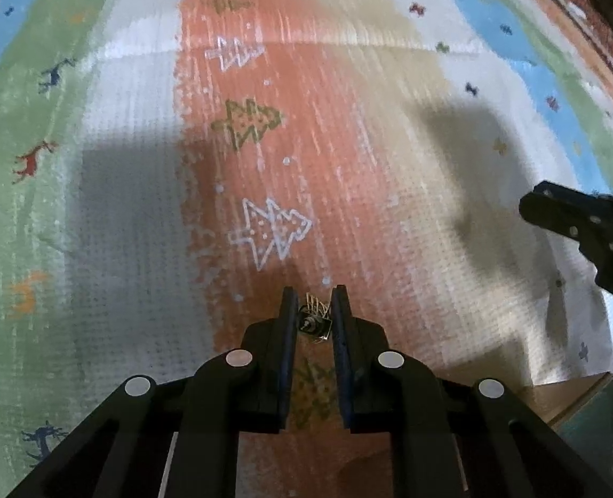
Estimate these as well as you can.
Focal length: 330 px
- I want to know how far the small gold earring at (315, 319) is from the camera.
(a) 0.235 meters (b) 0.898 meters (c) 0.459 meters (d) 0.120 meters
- d
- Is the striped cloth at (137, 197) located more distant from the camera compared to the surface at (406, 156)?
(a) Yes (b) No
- b
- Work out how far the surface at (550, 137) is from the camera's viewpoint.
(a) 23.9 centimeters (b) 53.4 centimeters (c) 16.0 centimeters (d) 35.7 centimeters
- a
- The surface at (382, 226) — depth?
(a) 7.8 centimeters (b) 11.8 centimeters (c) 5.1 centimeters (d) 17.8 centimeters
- d
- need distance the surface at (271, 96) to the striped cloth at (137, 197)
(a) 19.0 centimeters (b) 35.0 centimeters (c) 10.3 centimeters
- c
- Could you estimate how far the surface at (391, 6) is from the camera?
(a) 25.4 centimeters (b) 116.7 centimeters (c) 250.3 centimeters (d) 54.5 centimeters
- a
